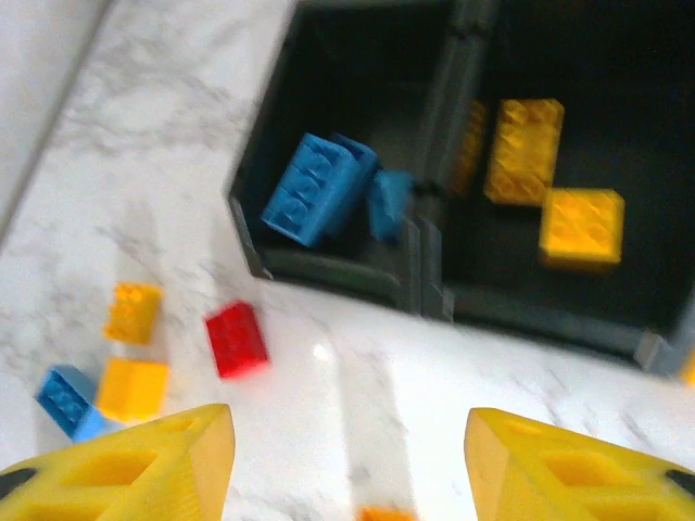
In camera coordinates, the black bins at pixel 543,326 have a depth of 0.21 m.
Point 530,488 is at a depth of 0.06 m.
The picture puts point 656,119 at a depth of 0.24 m.
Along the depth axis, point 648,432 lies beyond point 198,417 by 0.13 m.
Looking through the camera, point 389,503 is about 0.25 m away.
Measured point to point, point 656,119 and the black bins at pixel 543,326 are 0.15 m apart.
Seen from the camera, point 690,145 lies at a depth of 0.23 m.
